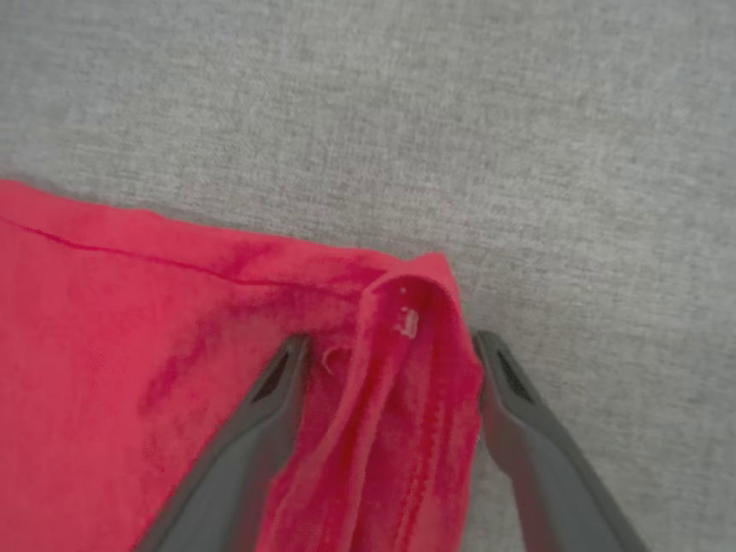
Say the depth of pixel (622, 452). [millimeters] Roughly is fine.

95 mm.

Distance of pixel (424, 346) from the lens, in millimeters? Roughly is fine.

96 mm.

I want to know how far pixel (269, 118) is from pixel (622, 452). [millimeters] Roughly is fine.

117 mm.

Between pixel (225, 159) and pixel (424, 346), what's the distance, in millimeters? Roughly is fine.

67 mm.

What's the camera depth reading for pixel (304, 282), in millimeters? Roughly is fine.

97 mm.

Measure pixel (546, 138) to pixel (713, 451), straight line. [millimeters] Roughly is fine.

84 mm.

Can you tell how far pixel (225, 159) is from the camera, in millimeters? Roughly is fine.

104 mm.

Along the viewing direction, how far away is pixel (713, 451), in millimeters? Roughly is fine.

94 mm.

